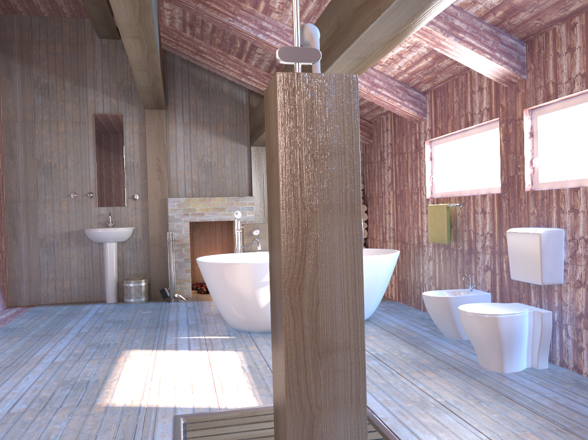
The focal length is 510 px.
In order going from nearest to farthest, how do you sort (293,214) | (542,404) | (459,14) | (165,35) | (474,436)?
1. (293,214)
2. (474,436)
3. (542,404)
4. (459,14)
5. (165,35)

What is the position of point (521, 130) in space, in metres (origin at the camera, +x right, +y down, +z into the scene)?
(1.63, -0.65, 3.66)

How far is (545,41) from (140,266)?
5.26 metres

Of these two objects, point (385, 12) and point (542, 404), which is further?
point (542, 404)

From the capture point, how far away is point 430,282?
512cm

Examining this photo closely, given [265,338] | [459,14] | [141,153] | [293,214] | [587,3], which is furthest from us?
[141,153]

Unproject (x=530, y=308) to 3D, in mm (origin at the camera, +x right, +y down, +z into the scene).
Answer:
(1530, 576, 3306)

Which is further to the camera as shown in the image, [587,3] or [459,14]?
[459,14]

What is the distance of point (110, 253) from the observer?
20.9ft

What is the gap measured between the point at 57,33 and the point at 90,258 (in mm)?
2885

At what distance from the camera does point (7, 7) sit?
613 centimetres

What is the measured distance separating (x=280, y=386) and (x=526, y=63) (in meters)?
3.06

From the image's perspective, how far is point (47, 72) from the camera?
21.1 ft

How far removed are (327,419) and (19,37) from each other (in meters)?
6.62

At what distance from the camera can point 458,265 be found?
4574mm

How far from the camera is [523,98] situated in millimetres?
3623

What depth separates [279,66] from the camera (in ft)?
19.5

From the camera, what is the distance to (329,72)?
3.37 metres

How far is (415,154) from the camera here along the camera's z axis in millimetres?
5368

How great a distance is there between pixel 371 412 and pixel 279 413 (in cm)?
118

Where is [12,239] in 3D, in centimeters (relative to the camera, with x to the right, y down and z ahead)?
(-351, 24, 635)

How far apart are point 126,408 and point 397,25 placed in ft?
8.18

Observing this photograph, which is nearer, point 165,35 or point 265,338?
point 265,338
